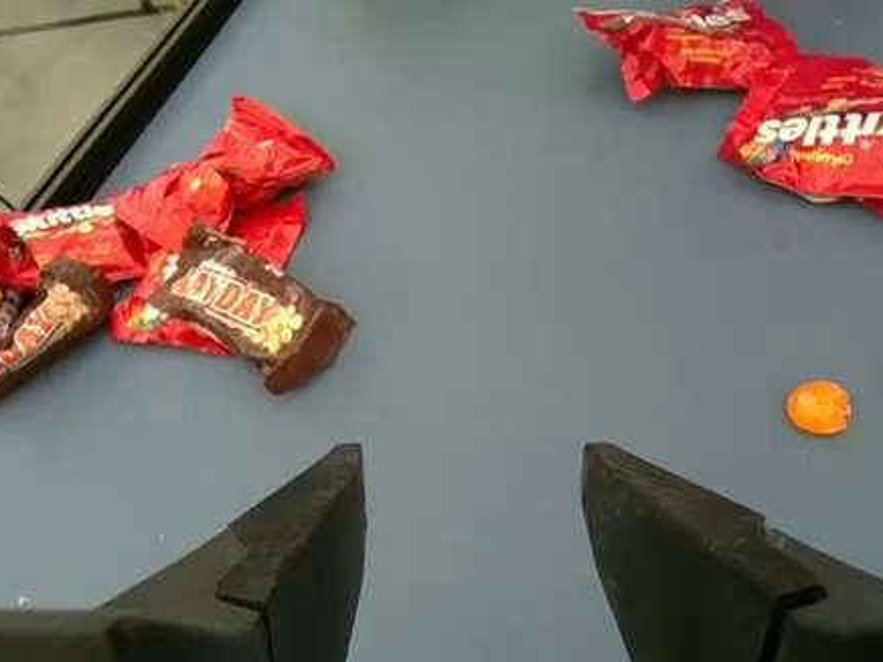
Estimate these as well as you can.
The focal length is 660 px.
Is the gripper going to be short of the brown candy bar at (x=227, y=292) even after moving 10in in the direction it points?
no
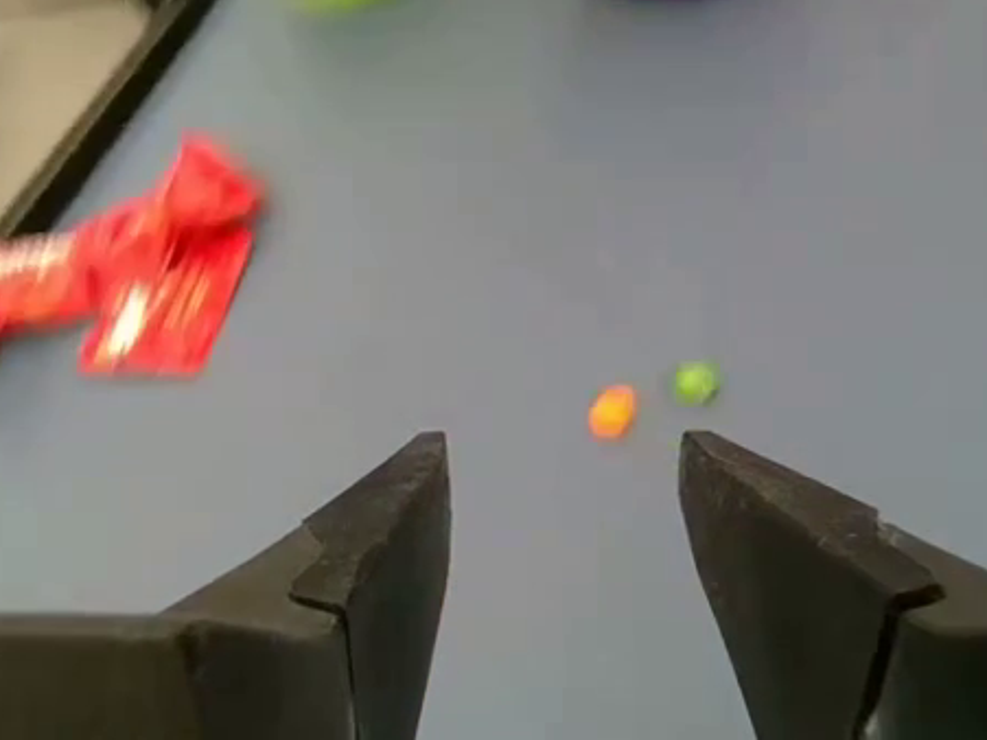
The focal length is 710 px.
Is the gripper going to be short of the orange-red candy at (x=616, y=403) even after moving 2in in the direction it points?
yes
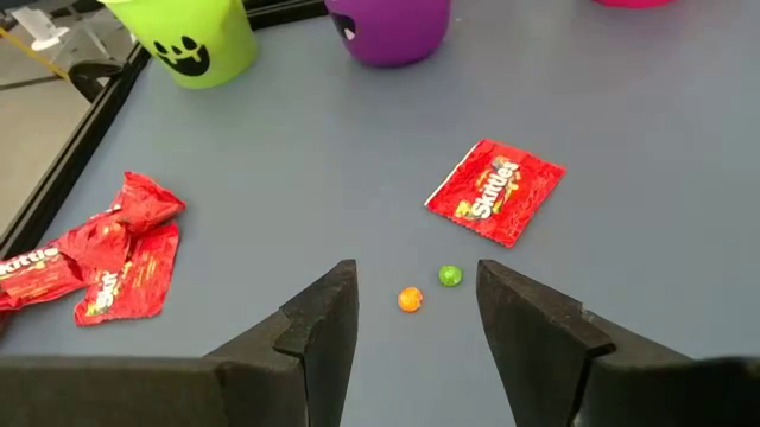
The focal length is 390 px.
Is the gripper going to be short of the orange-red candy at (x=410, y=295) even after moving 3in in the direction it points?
yes
